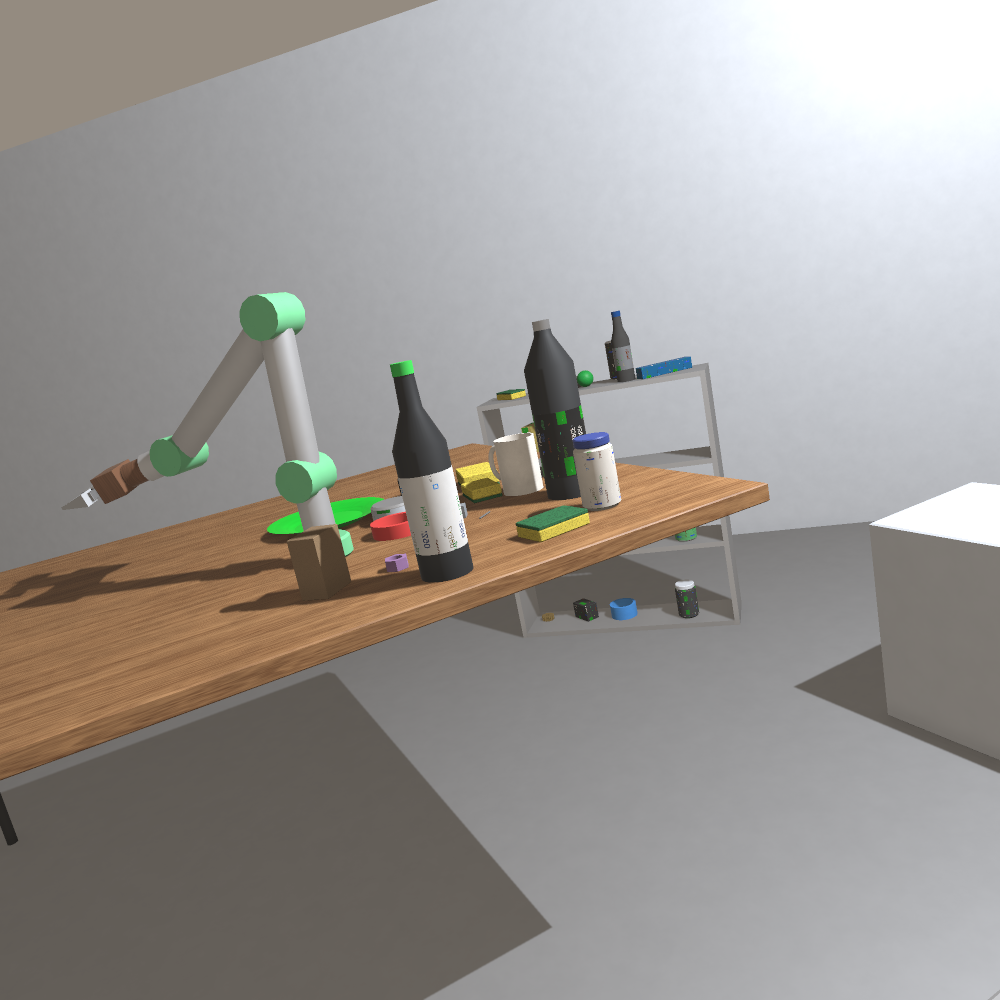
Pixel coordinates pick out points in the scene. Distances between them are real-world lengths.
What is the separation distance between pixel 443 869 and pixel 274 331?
1275 mm

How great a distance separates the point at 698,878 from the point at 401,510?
971mm

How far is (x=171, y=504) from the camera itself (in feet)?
15.21

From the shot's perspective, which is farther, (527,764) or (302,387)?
(527,764)

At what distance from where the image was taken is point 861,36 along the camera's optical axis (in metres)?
3.09

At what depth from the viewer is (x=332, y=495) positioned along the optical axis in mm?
1934

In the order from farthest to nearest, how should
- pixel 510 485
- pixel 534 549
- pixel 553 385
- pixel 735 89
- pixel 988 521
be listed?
pixel 735 89
pixel 988 521
pixel 510 485
pixel 553 385
pixel 534 549

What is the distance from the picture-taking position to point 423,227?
12.393 ft

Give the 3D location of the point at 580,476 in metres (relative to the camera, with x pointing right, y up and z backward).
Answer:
(0.130, 0.038, -1.325)

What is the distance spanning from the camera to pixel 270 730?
2.73 meters

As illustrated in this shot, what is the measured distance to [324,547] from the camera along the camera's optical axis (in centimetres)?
115.7

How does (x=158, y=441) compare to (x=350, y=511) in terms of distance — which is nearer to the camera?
(x=158, y=441)

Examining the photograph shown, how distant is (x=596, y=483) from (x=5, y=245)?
4.48 metres

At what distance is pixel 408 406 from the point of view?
3.594ft

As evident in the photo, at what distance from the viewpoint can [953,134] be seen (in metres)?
3.09

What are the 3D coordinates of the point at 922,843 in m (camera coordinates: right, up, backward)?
(0.850, -0.691, -1.649)

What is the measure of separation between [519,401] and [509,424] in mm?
1097

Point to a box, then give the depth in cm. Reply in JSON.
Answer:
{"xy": [319, 562], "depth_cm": 114.2}
